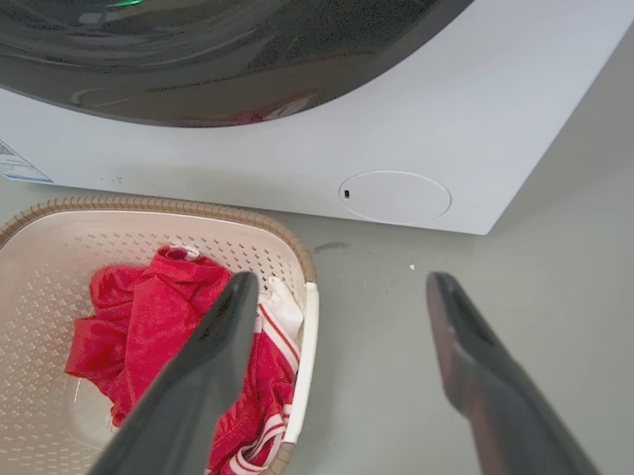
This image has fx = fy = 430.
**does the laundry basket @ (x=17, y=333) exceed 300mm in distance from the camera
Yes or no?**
Yes

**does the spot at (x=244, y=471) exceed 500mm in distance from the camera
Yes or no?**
No

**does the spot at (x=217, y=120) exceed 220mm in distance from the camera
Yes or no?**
Yes

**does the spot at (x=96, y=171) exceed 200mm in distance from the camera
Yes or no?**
Yes

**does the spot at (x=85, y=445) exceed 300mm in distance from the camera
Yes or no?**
Yes

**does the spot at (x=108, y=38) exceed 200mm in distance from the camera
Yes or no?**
Yes

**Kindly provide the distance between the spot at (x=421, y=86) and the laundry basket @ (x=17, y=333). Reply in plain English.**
As the crow flies, the spot at (x=421, y=86) to the laundry basket @ (x=17, y=333) is 424mm.

